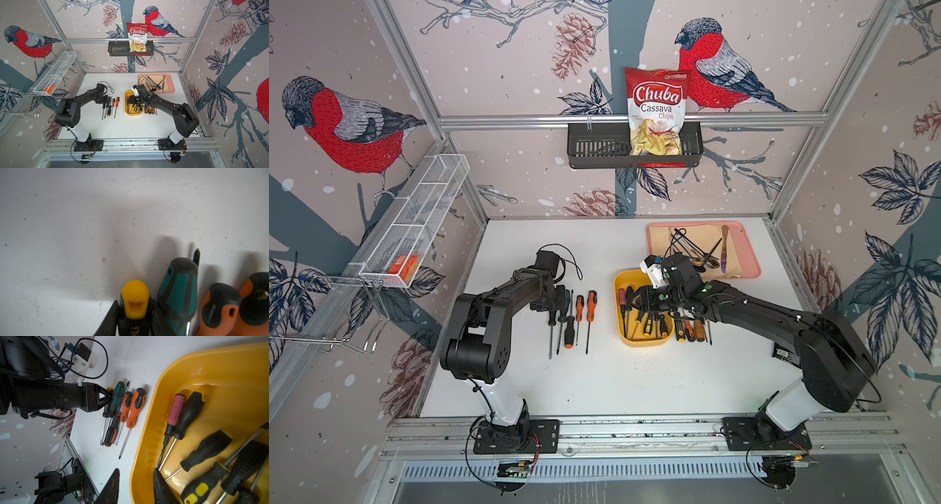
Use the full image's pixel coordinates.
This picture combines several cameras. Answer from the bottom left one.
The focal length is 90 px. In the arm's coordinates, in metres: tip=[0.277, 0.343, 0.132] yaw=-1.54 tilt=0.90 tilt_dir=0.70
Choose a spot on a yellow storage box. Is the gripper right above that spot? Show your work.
Yellow storage box: at (145, 438)
Spot straight below the gripper: (172, 456)
Gap right in the image ≈ -0.024 m
Gap up in the image ≈ 0.033 m
Image right, in the arm's axes = (cos(yaw), sin(yaw)) = (cos(-1.54), sin(-1.54)) = (0.031, -1.000)
Image up, in the arm's axes = (-sin(yaw), cos(yaw)) = (1.000, 0.031)
Move = gap right × image right + gap up × image up = -0.024 × (0.031, -1.000) + 0.033 × (1.000, 0.031) = (0.032, 0.025) m
New position = tip + move = (0.277, 0.343) + (0.032, 0.025) = (0.309, 0.368) m
Distance to move = √(0.032² + 0.025²) = 0.041 m
Lined up (within 0.02 m)? 0.041 ≥ 0.02, so no
